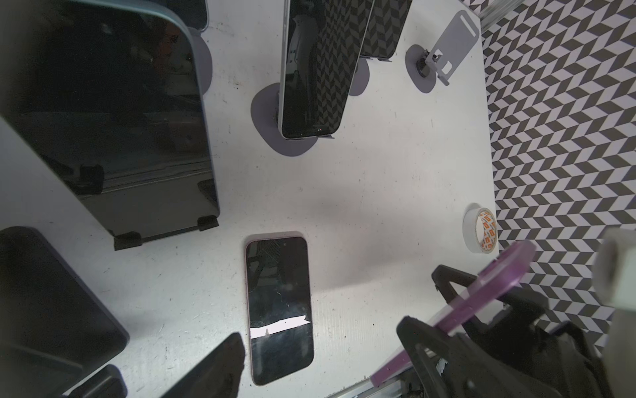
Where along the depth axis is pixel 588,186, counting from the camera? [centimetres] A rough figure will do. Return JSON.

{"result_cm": 45}

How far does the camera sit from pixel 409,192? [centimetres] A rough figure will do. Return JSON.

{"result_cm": 39}

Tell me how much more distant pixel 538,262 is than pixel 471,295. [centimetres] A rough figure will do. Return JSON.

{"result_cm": 40}

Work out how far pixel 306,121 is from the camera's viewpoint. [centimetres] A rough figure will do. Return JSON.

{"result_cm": 23}

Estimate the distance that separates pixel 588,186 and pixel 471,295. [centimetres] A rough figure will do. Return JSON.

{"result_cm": 56}

